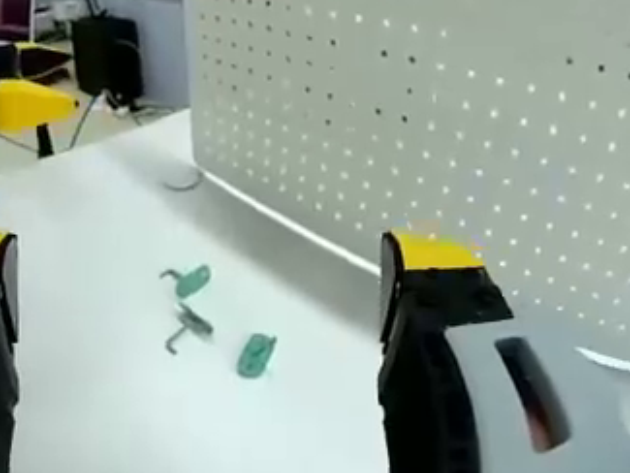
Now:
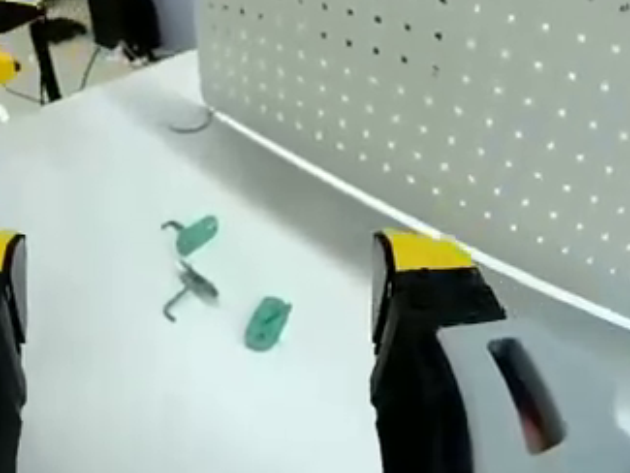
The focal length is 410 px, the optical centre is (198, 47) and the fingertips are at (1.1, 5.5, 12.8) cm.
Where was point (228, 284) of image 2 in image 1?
[221, 322]
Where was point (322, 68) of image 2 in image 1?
[305, 141]
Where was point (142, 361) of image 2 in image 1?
[142, 390]
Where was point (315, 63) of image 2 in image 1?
[298, 133]
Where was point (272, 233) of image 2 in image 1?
[259, 281]
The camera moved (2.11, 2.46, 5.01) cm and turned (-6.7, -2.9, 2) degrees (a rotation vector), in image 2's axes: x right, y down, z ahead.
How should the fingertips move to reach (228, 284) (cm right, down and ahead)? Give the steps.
Match in image 1: (221, 322)
Lens distortion: too large to triangulate
Estimated depth ≈ 28.2 cm
Right of the camera ≈ 2.3 cm
Down from the camera ≈ 18.6 cm
From the fingertips = (right, down, depth) - fingertips = (2.3, 18.6, 28.2) - (1.1, 5.5, 12.8) = (1.2, 13.1, 15.4) cm
Between the fingers? no
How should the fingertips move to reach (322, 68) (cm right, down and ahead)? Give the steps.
Match in image 1: (305, 141)
Lens distortion: too large to triangulate
Estimated depth ≈ 34.8 cm
Right of the camera ≈ 10.9 cm
Down from the camera ≈ 1.9 cm
From the fingertips = (right, down, depth) - fingertips = (10.9, 1.9, 34.8) - (1.1, 5.5, 12.8) = (9.8, -3.6, 22.0) cm
Between the fingers? no
